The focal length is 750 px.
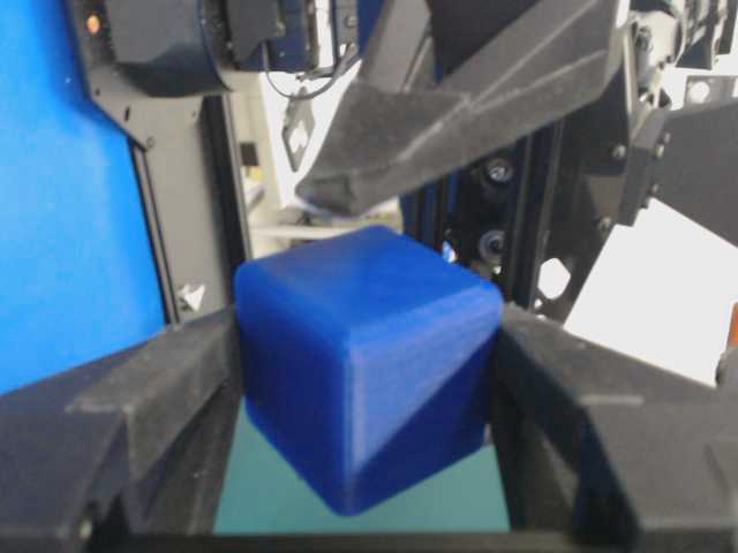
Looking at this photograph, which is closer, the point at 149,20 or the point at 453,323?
the point at 453,323

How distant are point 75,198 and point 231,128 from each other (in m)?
0.224

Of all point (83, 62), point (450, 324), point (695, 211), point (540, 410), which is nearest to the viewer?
point (540, 410)

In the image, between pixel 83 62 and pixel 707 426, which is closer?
pixel 707 426

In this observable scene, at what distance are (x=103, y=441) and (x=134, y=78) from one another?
1.645ft

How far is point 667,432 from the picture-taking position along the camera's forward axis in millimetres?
83

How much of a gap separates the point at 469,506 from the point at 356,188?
1.750ft

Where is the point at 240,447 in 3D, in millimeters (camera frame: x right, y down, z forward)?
(-110, 143, 665)

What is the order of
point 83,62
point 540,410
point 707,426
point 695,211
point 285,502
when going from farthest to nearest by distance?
1. point 285,502
2. point 83,62
3. point 695,211
4. point 540,410
5. point 707,426

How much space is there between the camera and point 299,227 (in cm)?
192.7

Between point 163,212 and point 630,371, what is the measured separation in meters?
0.561

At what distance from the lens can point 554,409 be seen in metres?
0.103

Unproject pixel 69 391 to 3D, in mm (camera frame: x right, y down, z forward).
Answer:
(-39, 14, 98)

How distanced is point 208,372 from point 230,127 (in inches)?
23.97

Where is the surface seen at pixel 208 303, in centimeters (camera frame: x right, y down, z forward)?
(-15.0, 1.7, 72.2)

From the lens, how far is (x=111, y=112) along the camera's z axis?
1.719 feet

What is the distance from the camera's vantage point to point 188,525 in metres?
0.123

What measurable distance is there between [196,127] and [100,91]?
0.163 m

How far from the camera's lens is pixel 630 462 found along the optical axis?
81 mm

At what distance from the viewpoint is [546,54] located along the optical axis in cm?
13.5

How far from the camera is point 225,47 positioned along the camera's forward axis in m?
0.528

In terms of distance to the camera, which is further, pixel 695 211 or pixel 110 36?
pixel 110 36

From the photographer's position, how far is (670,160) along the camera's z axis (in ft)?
0.821
